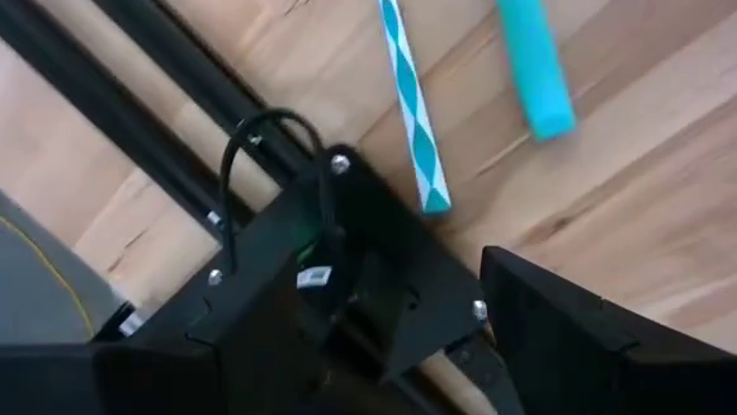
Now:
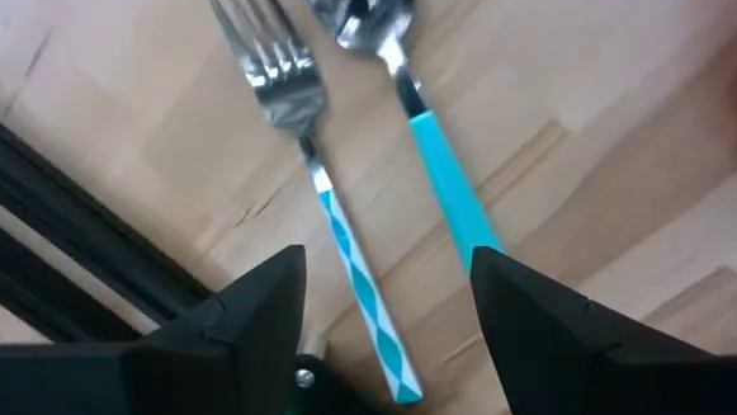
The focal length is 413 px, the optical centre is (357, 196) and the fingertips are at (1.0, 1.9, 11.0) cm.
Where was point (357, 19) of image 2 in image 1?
out of view
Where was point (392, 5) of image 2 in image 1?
out of view
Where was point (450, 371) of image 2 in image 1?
[480, 187]
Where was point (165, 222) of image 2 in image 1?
[215, 14]
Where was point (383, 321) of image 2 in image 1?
[422, 117]
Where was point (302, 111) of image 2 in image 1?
out of view
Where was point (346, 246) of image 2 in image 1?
[394, 29]
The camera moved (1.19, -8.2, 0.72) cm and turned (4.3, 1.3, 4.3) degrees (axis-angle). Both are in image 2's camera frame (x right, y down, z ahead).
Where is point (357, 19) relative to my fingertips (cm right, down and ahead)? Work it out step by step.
Match in image 1: out of view, so can't triangulate
Estimated depth ≈ 15.0 cm
Right of the camera = (x - centre x) × depth / focal length = (357 - 357) × 15.0 / 413 = 0.0 cm
Down from the camera = (y - centre y) × depth / focal length = (19 - 196) × 15.0 / 413 = -6.4 cm
Offset = (right, down, depth) - fingertips = (0.0, -6.4, 15.0) - (1.0, 1.9, 11.0) = (-1.0, -8.3, 4.0) cm
Would closing now pinch that exact spot? no
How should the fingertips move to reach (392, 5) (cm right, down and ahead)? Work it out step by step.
Match in image 1: out of view, so can't triangulate
Estimated depth ≈ 14.8 cm
Right of the camera = (x - centre x) × depth / focal length = (392 - 357) × 14.8 / 413 = 1.3 cm
Down from the camera = (y - centre y) × depth / focal length = (5 - 196) × 14.8 / 413 = -6.8 cm
Offset = (right, down, depth) - fingertips = (1.3, -6.8, 14.8) - (1.0, 1.9, 11.0) = (0.3, -8.7, 3.8) cm
Would closing now pinch that exact spot? no
